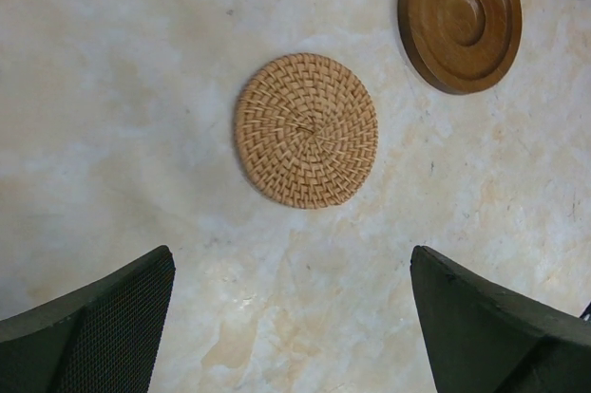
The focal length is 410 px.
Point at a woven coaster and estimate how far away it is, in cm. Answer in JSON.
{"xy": [306, 121], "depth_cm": 25.8}
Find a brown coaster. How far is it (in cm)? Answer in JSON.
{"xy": [460, 18], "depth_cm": 29.8}
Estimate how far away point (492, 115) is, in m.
0.326
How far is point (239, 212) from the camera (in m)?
0.251
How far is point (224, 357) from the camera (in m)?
0.255
